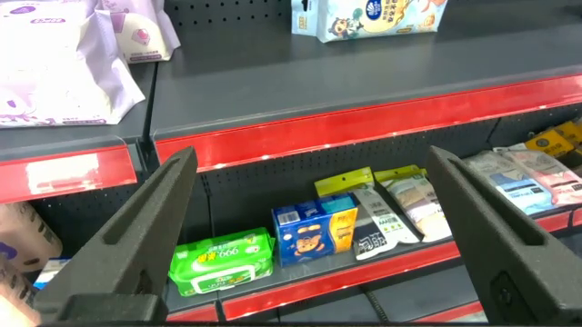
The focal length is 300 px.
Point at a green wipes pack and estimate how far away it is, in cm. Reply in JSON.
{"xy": [219, 262], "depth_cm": 54.3}
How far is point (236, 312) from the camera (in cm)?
60.5
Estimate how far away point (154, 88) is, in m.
0.386
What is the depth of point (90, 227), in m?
0.746
